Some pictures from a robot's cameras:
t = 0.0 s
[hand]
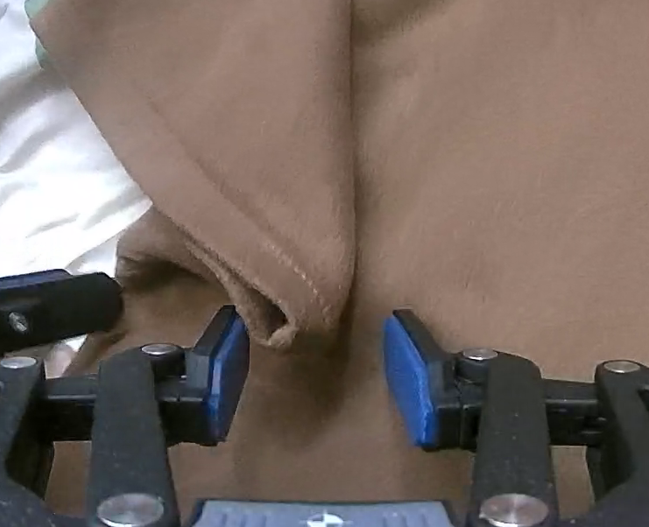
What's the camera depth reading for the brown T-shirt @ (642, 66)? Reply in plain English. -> The brown T-shirt @ (642, 66) is at a depth of 17.8 cm.
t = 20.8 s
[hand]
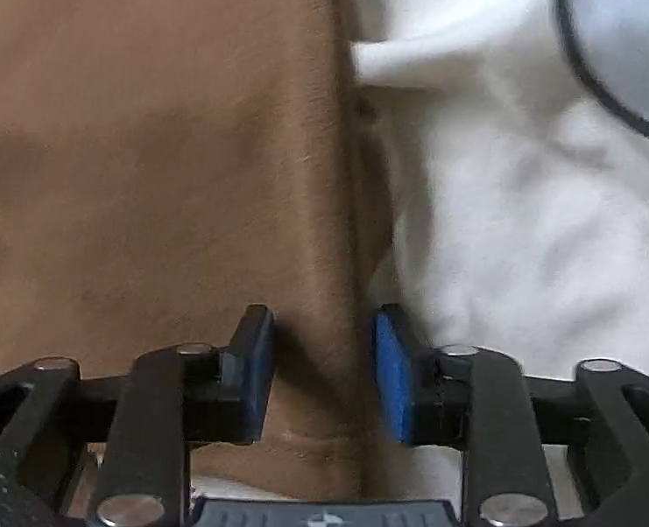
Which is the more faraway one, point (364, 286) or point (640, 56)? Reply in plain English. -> Comparing point (640, 56) and point (364, 286), the more distant object is point (364, 286).
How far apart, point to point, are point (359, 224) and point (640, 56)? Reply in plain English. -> The estimated distance from point (640, 56) to point (359, 224) is 7.8 cm.
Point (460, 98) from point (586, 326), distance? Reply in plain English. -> Straight-line distance, point (460, 98) to point (586, 326): 6.2 cm.
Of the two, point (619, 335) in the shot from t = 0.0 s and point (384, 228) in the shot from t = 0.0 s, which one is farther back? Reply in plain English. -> Between point (619, 335) in the shot from t = 0.0 s and point (384, 228) in the shot from t = 0.0 s, the more distant from the lens is point (384, 228) in the shot from t = 0.0 s.
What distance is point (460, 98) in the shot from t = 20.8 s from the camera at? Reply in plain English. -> The camera sees point (460, 98) in the shot from t = 20.8 s at a depth of 15.1 cm.
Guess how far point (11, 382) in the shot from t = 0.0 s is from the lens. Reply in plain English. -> From the look of it, point (11, 382) in the shot from t = 0.0 s is 8.4 cm from the camera.
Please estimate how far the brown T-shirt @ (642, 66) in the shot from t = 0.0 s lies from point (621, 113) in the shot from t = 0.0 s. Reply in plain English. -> The brown T-shirt @ (642, 66) in the shot from t = 0.0 s and point (621, 113) in the shot from t = 0.0 s are 2.0 cm apart.
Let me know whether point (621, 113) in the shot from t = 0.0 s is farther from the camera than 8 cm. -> yes
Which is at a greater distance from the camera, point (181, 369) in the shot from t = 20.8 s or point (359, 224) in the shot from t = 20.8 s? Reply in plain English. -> Given point (181, 369) in the shot from t = 20.8 s and point (359, 224) in the shot from t = 20.8 s, the farther one from the lens is point (359, 224) in the shot from t = 20.8 s.
